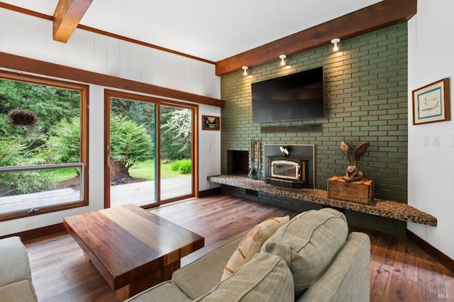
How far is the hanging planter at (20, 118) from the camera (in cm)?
281.8
